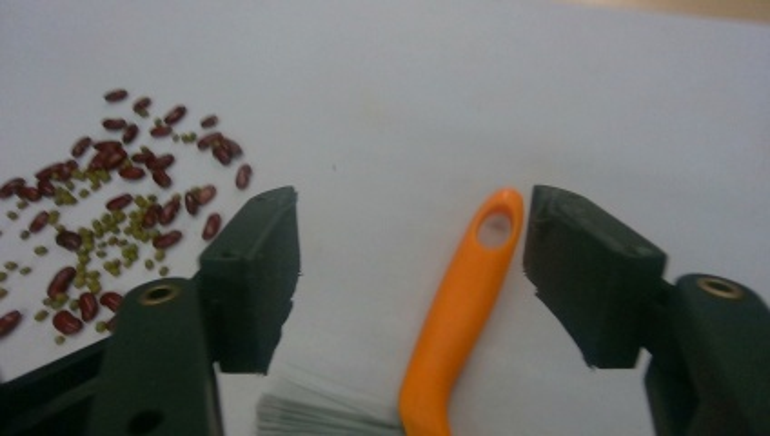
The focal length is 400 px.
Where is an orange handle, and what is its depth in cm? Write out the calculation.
Pixel: (465, 295)
Edge pixels: (433, 302), (486, 321)
Span in the image = √((486 - 433)² + (321 - 302)²) = 56 px
Real span ≈ 2.4 cm
Depth = focal length · real span / span in the image = 400 · 2.4 / 56 = 17.1 cm
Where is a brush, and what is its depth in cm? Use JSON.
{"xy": [300, 409], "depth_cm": 16.7}
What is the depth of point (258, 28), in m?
0.300
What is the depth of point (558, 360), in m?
0.168
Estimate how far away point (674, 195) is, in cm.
20.1
